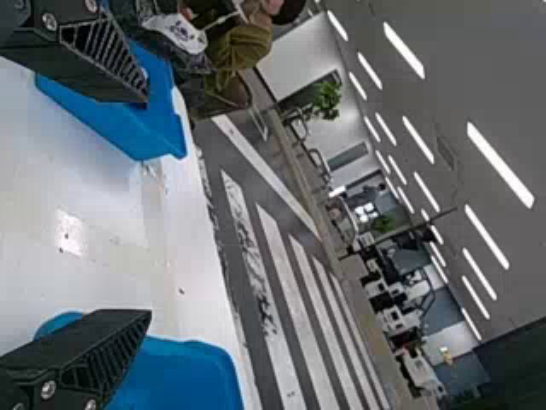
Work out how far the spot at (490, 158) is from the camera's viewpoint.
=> 13.8 feet
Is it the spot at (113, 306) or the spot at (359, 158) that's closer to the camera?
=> the spot at (113, 306)
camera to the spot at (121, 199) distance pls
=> 1.7 feet
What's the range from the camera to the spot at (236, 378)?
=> 1.4 feet
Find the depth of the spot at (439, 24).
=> 12.9 feet
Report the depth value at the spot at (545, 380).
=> 4.0 feet
